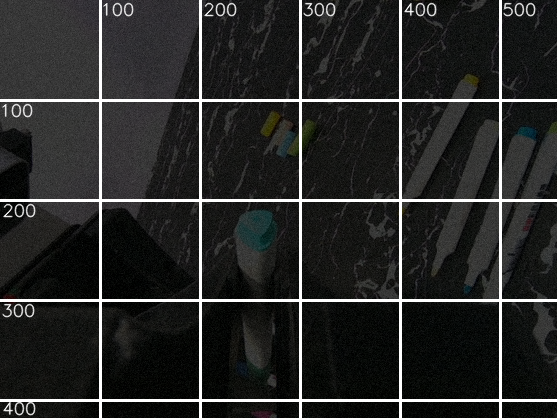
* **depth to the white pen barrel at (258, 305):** 0.129 meters
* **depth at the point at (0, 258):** 0.153 meters
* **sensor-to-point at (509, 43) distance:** 0.234 meters
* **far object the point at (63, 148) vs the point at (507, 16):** the point at (63, 148)
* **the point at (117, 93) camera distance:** 0.670 meters
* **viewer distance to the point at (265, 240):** 0.111 meters
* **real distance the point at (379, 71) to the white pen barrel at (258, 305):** 0.268 meters
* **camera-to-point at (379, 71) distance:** 0.315 meters
